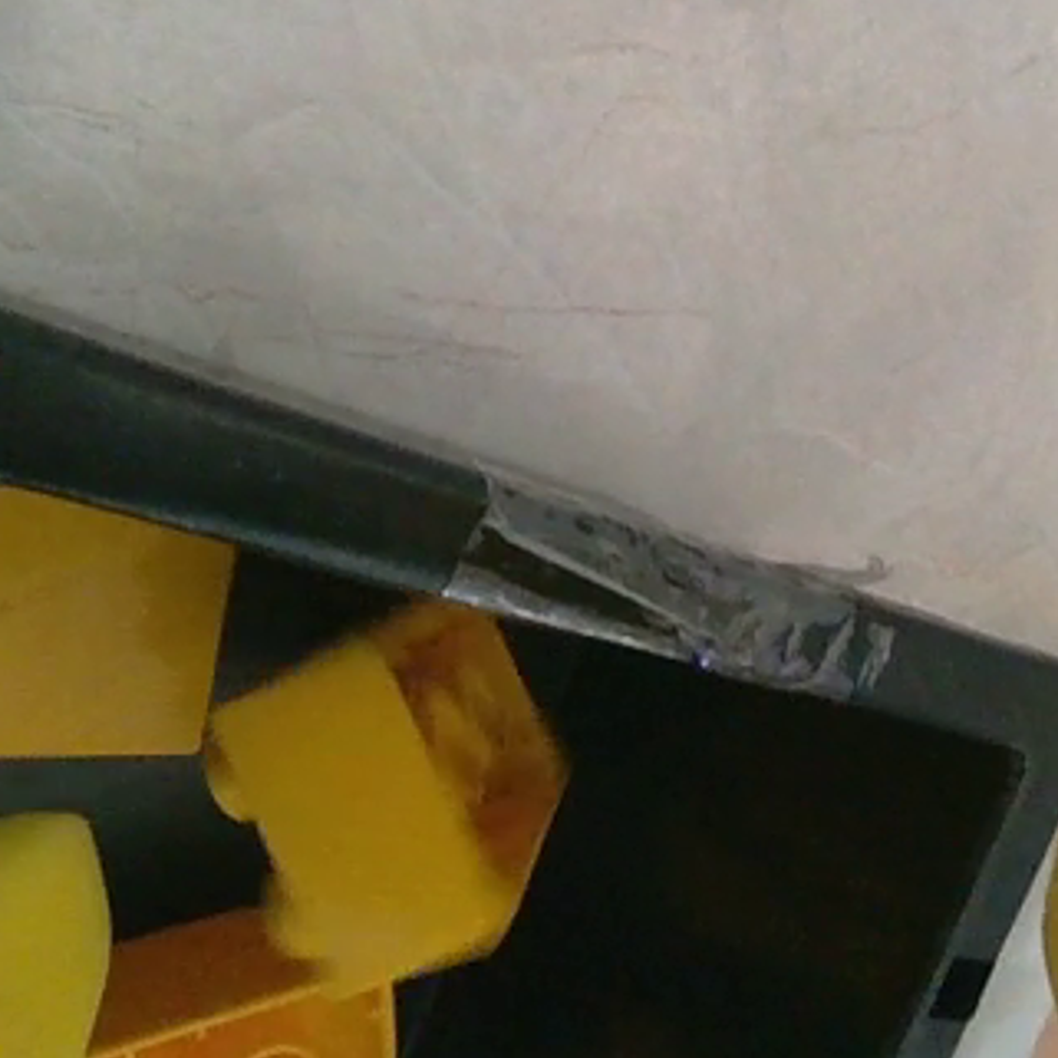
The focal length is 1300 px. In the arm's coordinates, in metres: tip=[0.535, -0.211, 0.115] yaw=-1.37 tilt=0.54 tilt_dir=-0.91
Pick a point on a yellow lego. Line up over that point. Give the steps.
Yellow lego: at (397, 766)
Spot straight below the gripper: (267, 552)
Offset right in the image ~ 0.006 m
Offset up in the image ~ -0.016 m
Image right, in the arm's axes = (cos(yaw), sin(yaw)) = (cos(-1.37), sin(-1.37)) = (0.199, -0.980)
Image up, in the arm's axes = (-sin(yaw), cos(yaw)) = (0.980, 0.199)
Move = offset right * image right + offset up * image up = 0.006 * (0.199, -0.980) + (-0.016) * (0.980, 0.199) = (-0.014, -0.009) m
Target = tip + move = (0.535, -0.211) + (-0.014, -0.009) = (0.521, -0.220) m
Length of the move = sqrt((-0.014)**2 + (-0.009)**2) = 0.017 m
Already lined up (within 0.02 m)? 0.017 < 0.02, so yes
